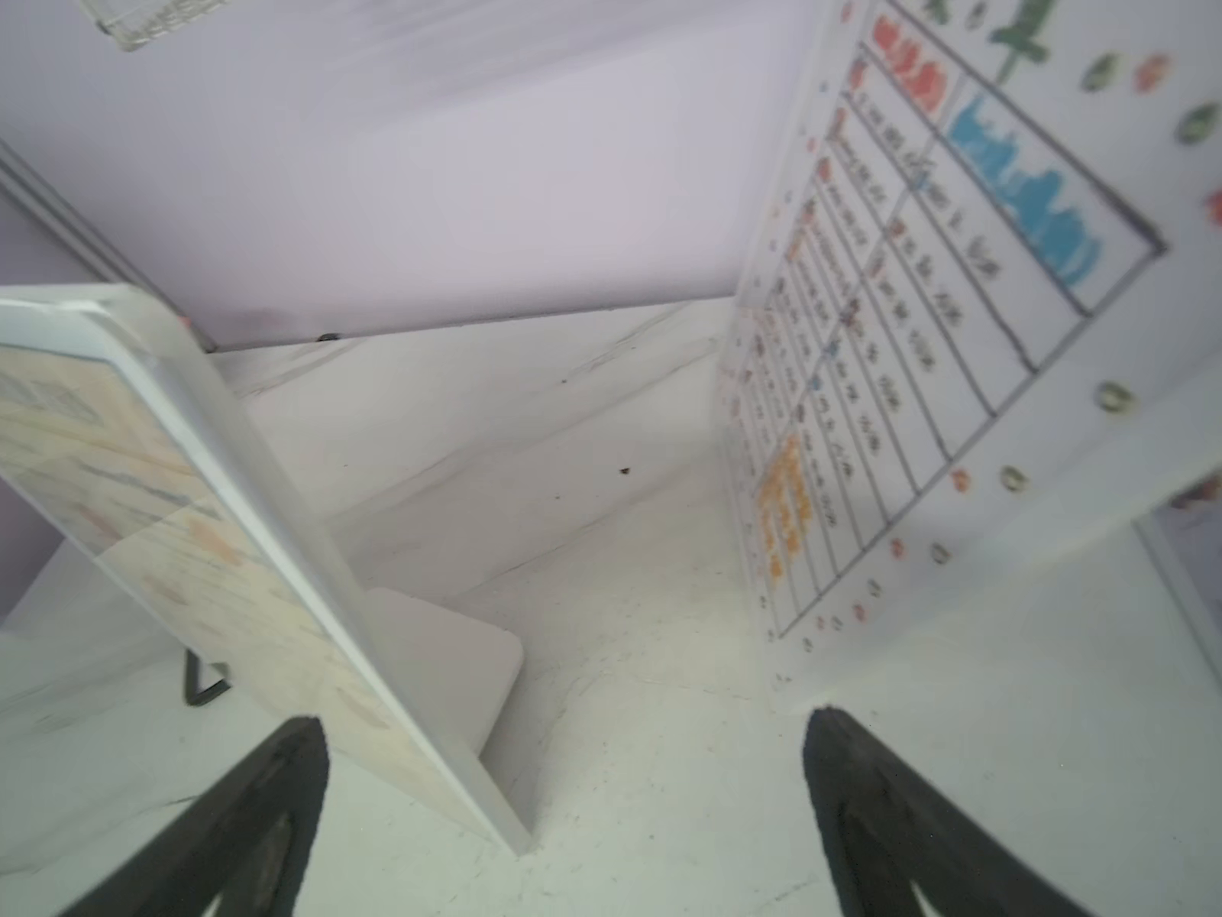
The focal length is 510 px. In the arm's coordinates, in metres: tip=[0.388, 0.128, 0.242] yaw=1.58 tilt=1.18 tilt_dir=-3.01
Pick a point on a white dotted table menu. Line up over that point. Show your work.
White dotted table menu: pixel (947, 319)
Spot straight below the gripper: (692, 852)
Error right in the image ~ 0.113 m
Error up in the image ~ 0.104 m
Image right, in the arm's axes = (cos(yaw), sin(yaw)) = (cos(1.58), sin(1.58)) = (-0.009, 1.000)
Image up, in the arm's axes = (-sin(yaw), cos(yaw)) = (-1.000, -0.009)
Move = error right * image right + error up * image up = 0.113 * (-0.009, 1.000) + 0.104 * (-1.000, -0.009) = (-0.105, 0.112) m
Goal = tip + move = (0.388, 0.128) + (-0.105, 0.112) = (0.283, 0.240) m
Distance to move = sqrt((-0.105)**2 + 0.112**2) = 0.154 m
Lined up already (within 0.02 m)? 0.154 >= 0.02, so no
